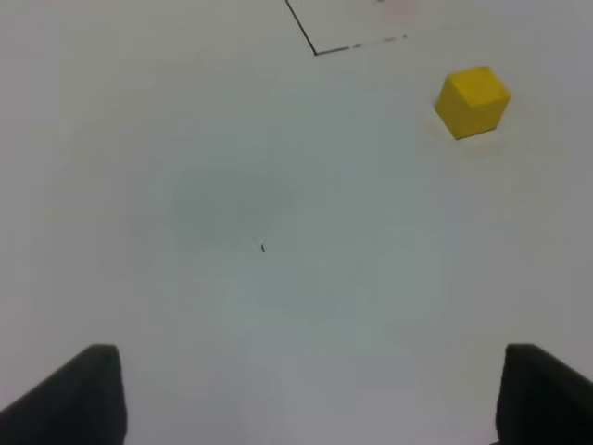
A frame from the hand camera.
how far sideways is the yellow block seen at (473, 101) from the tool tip 134 millimeters to the right
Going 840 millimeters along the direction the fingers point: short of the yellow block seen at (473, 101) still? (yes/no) no
